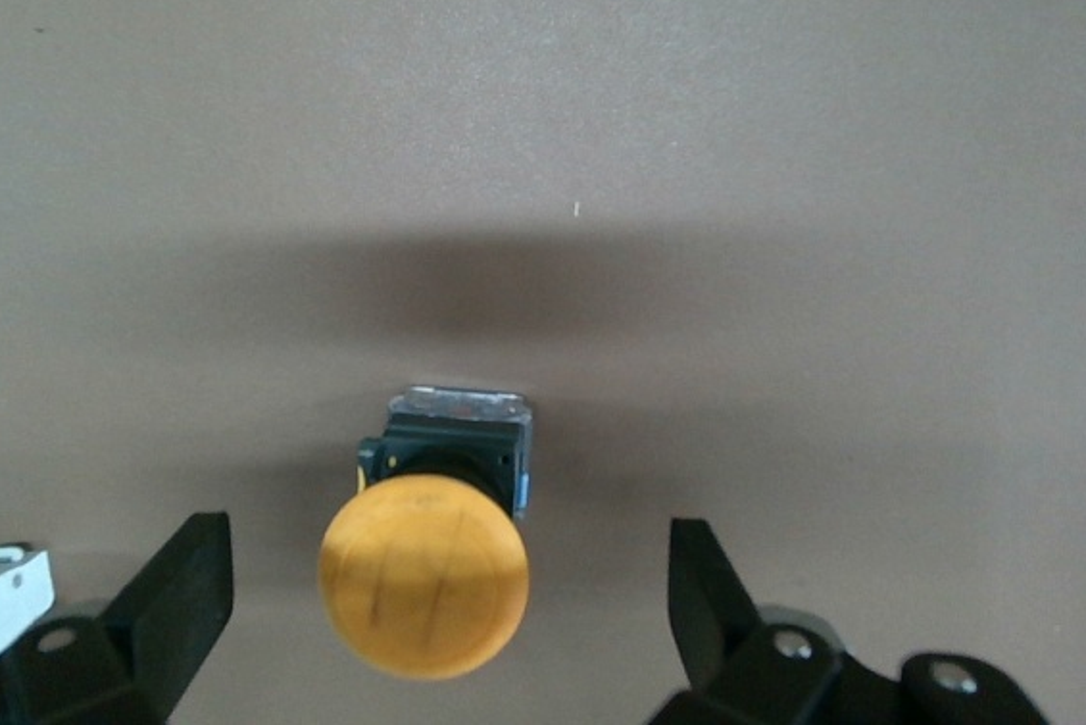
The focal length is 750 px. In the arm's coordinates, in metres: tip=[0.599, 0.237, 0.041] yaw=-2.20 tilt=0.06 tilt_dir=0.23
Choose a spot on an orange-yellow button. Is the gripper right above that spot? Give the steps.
Orange-yellow button: pixel (421, 577)
Where the gripper would land: (457, 537)
Error right in the image ≈ -0.003 m
Error up in the image ≈ 0.006 m (measured in the arm's xy plane; from this camera angle, the point appears below the landing spot)
Image right, in the arm's axes = (cos(yaw), sin(yaw)) = (cos(-2.20), sin(-2.20)) = (-0.589, -0.808)
Image up, in the arm's axes = (-sin(yaw), cos(yaw)) = (0.808, -0.589)
Move = error right × image right + error up × image up = -0.003 × (-0.589, -0.808) + 0.006 × (0.808, -0.589) = (0.007, -0.001) m
New position = tip + move = (0.599, 0.237) + (0.007, -0.001) = (0.606, 0.236) m
Length of the move = √(0.007² + (-0.001)²) = 0.007 m
Lined up (within 0.02 m)? 0.007 < 0.02, so yes
